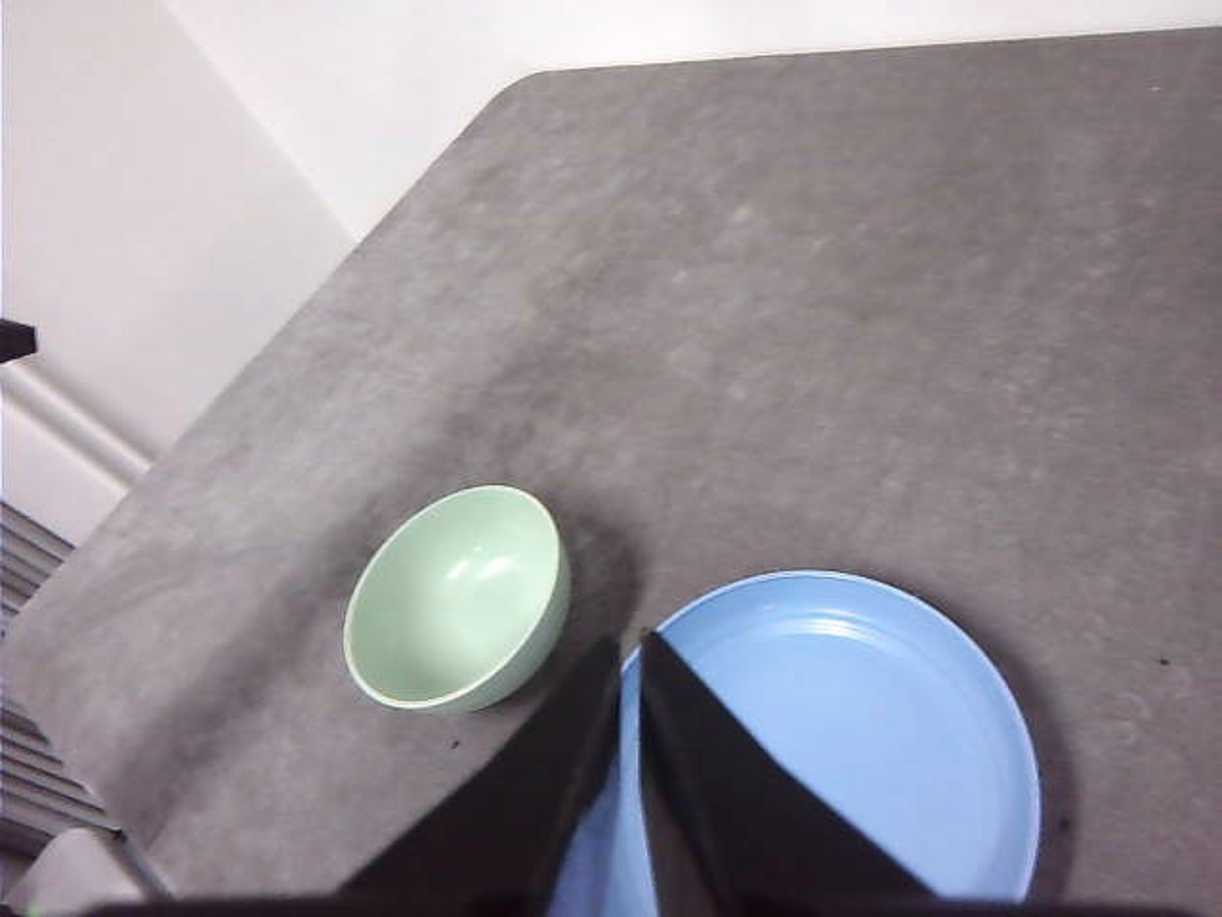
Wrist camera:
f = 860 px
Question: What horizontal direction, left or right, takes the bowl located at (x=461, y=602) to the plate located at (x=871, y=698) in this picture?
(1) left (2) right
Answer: (2) right

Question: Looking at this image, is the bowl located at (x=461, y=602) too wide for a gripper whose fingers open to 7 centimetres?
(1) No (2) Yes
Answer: (2) Yes

